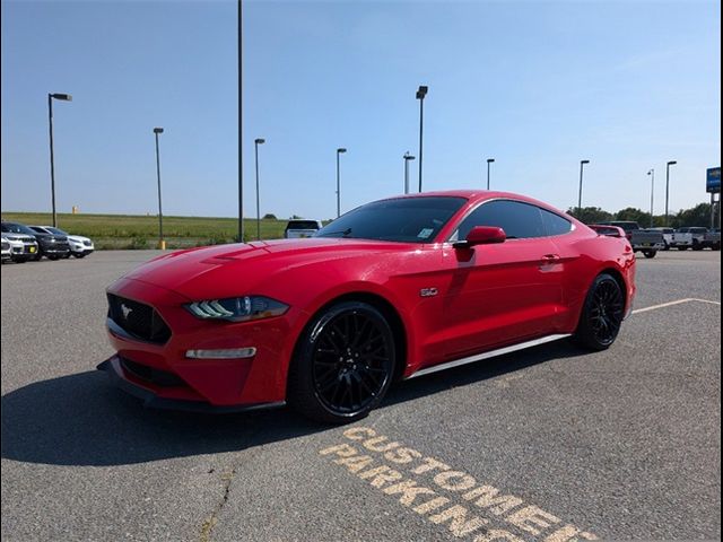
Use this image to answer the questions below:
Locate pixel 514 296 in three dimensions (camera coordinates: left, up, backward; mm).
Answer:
(-1199, -199, -4113)

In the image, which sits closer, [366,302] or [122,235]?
[366,302]

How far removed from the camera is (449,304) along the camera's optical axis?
3.67 m

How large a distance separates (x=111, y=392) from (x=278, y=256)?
5.39 ft

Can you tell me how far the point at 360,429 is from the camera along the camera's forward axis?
320 cm

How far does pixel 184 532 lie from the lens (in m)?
2.11

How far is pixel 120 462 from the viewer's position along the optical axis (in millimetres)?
2684

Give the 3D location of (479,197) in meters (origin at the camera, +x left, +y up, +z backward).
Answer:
(-0.97, 0.61, -4.32)

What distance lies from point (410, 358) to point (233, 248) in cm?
148

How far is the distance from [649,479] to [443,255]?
1.80 metres

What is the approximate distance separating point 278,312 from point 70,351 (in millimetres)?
3007

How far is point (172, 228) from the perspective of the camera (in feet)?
227

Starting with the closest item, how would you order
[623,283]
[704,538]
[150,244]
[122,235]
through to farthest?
[704,538], [623,283], [150,244], [122,235]

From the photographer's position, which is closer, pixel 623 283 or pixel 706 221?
pixel 623 283

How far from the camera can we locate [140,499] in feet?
7.66

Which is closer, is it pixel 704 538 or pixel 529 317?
pixel 704 538

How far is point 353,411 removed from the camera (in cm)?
327

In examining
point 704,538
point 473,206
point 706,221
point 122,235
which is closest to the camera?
point 704,538

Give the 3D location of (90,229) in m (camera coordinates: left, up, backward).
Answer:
(30.34, 4.62, -58.88)

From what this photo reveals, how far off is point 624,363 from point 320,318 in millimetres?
3016

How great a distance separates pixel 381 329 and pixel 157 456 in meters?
1.46

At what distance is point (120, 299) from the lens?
3.39 m

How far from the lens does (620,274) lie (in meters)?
5.17
